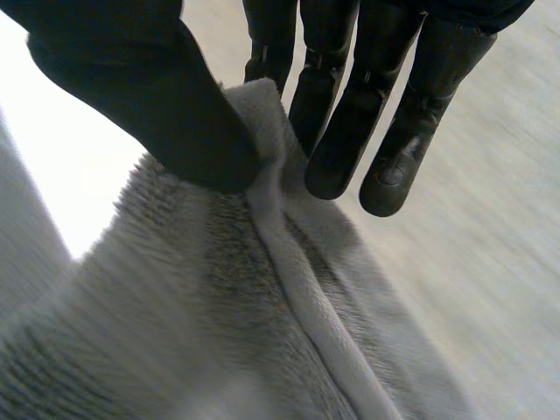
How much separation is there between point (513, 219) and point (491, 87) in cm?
18.9

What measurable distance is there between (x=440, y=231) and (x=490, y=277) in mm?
90

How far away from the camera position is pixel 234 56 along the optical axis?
667mm

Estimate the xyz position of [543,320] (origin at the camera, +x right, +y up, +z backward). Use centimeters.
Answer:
(35.2, -15.0, -45.0)

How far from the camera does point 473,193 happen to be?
0.49m

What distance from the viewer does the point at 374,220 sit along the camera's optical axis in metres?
0.54

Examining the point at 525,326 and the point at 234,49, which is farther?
the point at 234,49

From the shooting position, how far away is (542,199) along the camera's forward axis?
0.46 metres

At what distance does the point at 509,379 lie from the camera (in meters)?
0.46

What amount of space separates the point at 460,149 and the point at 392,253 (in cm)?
18.2

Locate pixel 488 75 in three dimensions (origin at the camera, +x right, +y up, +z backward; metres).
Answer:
(0.302, 0.188, -0.487)

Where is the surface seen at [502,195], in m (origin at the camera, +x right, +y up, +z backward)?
(0.313, 0.016, -0.475)

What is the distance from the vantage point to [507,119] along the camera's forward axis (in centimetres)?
47.6

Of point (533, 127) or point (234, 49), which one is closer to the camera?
point (533, 127)

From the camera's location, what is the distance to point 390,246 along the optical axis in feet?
1.75

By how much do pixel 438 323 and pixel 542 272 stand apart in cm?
15.1

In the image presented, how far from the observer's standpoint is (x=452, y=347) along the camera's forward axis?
493mm

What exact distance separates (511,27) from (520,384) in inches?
19.27

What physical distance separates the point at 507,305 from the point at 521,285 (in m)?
0.03

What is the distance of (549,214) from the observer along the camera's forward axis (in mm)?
452
